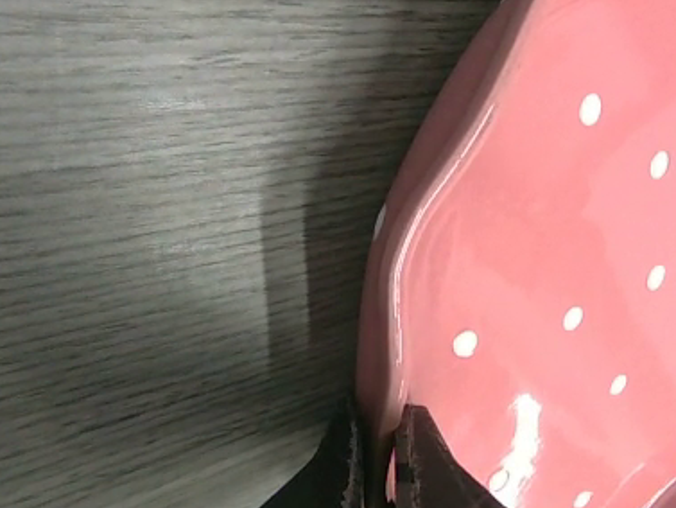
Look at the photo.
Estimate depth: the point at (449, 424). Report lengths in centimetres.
15.8 cm

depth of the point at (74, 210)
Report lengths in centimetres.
10.7 cm

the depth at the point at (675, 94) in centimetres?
17.0 cm

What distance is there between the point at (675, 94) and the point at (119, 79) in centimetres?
13.1 cm

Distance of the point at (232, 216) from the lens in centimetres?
12.2 cm

